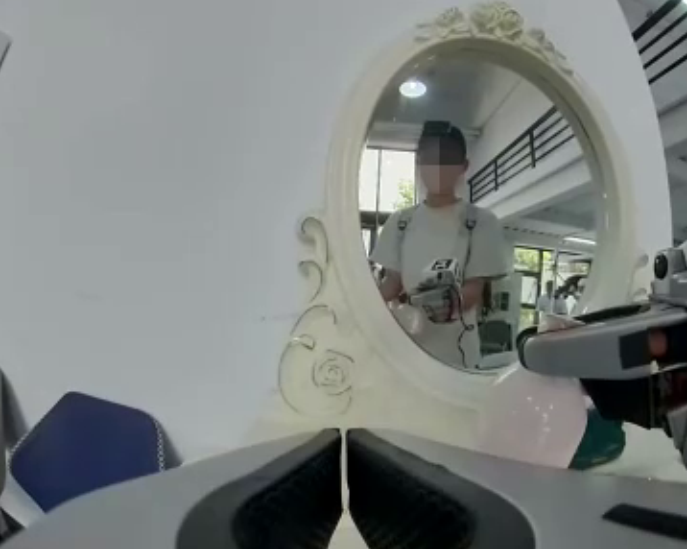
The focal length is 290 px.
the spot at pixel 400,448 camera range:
8.5 cm
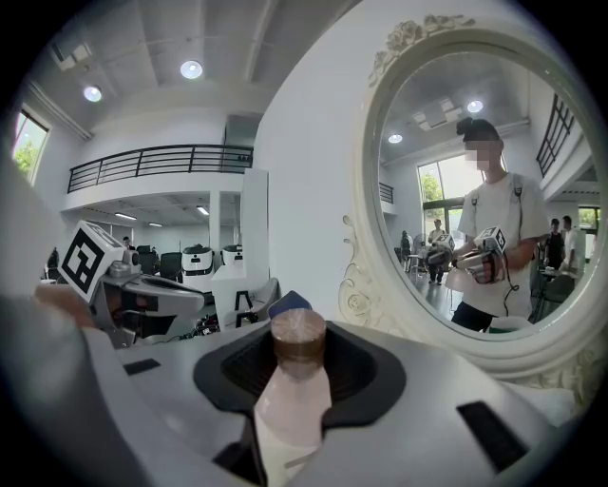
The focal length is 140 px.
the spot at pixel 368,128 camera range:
27.0 cm
